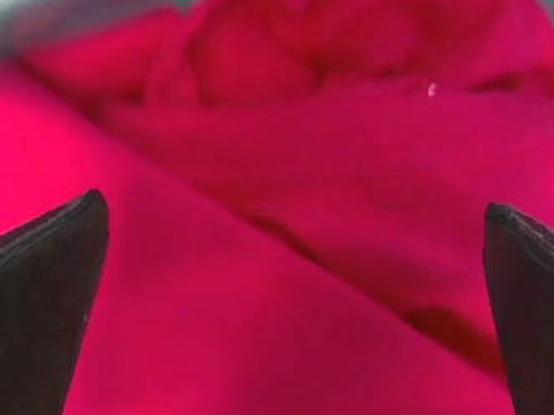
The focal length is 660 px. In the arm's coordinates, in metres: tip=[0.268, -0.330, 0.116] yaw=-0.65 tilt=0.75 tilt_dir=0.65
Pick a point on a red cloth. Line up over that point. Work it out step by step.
Red cloth: pixel (300, 141)
Spot straight below the gripper: (275, 188)
Error right in the image ~ 0.009 m
Error up in the image ~ 0.012 m
Image right, in the arm's axes = (cos(yaw), sin(yaw)) = (cos(-0.65), sin(-0.65)) = (0.796, -0.605)
Image up, in the arm's axes = (-sin(yaw), cos(yaw)) = (0.605, 0.796)
Move = error right * image right + error up * image up = 0.009 * (0.796, -0.605) + 0.012 * (0.605, 0.796) = (0.014, 0.004) m
Target = tip + move = (0.268, -0.330) + (0.014, 0.004) = (0.282, -0.326) m
Length of the move = sqrt(0.014**2 + 0.004**2) = 0.015 m
Lined up already (within 0.02 m)? 0.015 < 0.02, so yes
